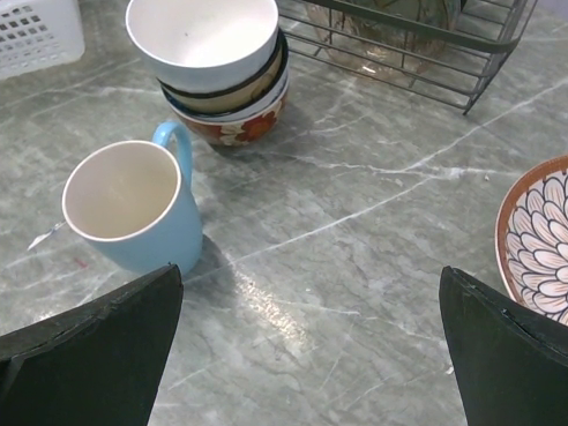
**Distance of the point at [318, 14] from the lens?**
It's 47.3 centimetres away.

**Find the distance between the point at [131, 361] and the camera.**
Around 11.6 centimetres.

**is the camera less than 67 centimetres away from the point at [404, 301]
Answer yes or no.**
Yes.

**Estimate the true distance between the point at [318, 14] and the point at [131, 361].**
43.9 centimetres

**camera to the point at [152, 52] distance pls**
It's roughly 38.0 centimetres from the lens.

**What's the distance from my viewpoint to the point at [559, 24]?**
Somewhere near 51.3 centimetres.

